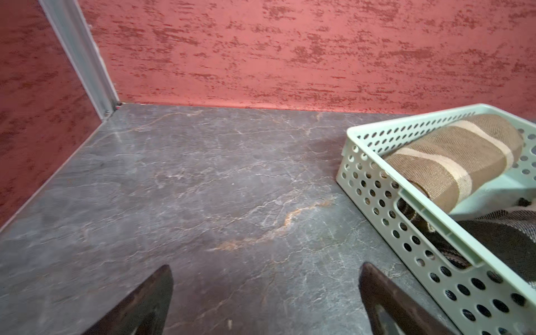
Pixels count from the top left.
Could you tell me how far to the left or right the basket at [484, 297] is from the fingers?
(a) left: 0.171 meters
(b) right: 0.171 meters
(b) right: 0.171 meters

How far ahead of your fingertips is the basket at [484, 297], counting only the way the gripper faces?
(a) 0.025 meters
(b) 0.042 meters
(a) 0.025 meters

